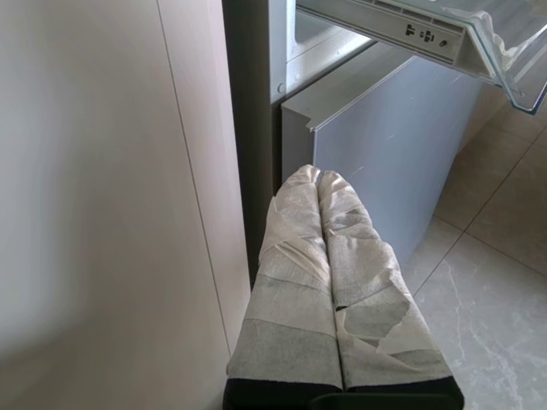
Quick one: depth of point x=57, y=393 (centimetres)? roughly 42.7 cm
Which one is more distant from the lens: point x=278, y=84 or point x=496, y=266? point x=496, y=266
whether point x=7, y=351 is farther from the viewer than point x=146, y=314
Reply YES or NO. NO
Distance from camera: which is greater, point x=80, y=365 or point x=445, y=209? point x=445, y=209
